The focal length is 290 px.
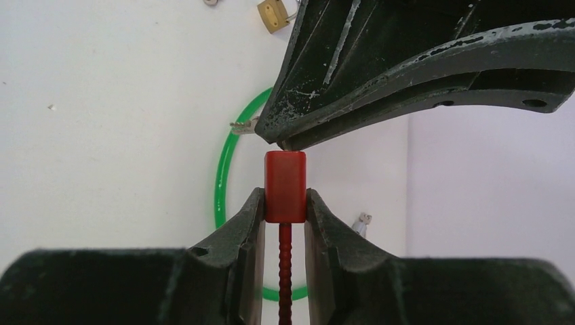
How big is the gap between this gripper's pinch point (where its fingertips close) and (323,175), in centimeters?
29.4

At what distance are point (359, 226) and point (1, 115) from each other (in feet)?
1.464

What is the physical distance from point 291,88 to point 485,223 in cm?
59.0

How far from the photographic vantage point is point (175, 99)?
0.281 meters

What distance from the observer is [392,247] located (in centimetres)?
59.4

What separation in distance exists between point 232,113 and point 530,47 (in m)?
0.280

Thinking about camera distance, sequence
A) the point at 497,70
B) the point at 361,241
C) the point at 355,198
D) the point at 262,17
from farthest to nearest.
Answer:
the point at 355,198
the point at 262,17
the point at 497,70
the point at 361,241

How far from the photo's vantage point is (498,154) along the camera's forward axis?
557 mm

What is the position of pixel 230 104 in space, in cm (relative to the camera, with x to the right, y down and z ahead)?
(-6.6, -6.5, 32.6)

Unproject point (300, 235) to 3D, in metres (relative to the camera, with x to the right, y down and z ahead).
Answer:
(0.015, 0.099, 0.399)

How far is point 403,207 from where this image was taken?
0.640 m

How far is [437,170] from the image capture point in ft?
2.066

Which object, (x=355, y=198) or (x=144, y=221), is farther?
(x=355, y=198)

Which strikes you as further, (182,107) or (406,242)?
(406,242)

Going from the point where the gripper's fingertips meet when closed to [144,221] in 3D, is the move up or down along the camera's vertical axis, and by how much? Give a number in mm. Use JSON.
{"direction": "down", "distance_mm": 35}

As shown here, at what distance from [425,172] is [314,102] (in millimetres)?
598

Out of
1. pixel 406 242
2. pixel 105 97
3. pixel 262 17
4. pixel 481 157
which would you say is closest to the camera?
pixel 105 97

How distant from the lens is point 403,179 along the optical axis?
2.102 ft

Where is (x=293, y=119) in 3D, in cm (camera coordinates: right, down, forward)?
(0.1, -1.9, 12.8)

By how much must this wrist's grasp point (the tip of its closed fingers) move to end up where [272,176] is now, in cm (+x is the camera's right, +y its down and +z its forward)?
(-0.6, -1.1, -2.7)

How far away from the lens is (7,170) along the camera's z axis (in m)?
0.196

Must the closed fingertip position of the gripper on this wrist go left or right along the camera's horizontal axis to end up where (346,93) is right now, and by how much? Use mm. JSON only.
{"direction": "right", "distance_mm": 24}

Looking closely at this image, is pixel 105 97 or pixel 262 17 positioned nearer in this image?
pixel 105 97

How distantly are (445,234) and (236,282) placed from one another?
65.0cm

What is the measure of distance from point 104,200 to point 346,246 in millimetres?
229

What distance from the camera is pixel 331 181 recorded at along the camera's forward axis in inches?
17.91

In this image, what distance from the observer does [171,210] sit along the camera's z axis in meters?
0.275
